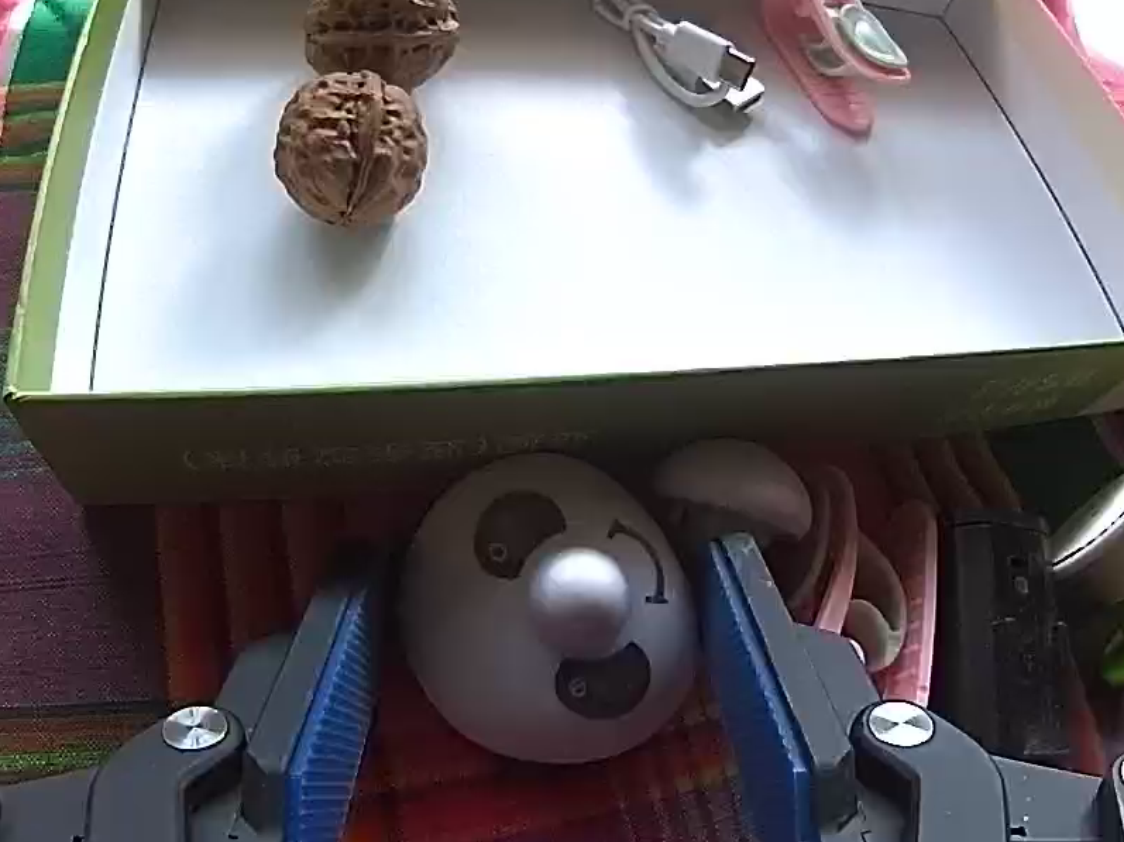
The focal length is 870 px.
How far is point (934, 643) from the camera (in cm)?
12.3
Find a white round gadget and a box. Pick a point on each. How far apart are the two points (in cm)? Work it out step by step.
White round gadget: at (542, 591), depth ≈ 10.6 cm
Box: at (605, 274), depth ≈ 16.8 cm
Gap in the image plane ≈ 4.6 cm
Depth gap = 16.8 - 10.6 = 6.2 cm
Distance = sqrt(gap in the image plane^2 + depth gap^2) = sqrt(4.6^2 + 6.2^2) = 7.7 cm
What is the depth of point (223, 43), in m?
0.183
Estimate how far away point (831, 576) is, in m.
0.126
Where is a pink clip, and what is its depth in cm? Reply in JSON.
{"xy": [817, 19], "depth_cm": 20.0}
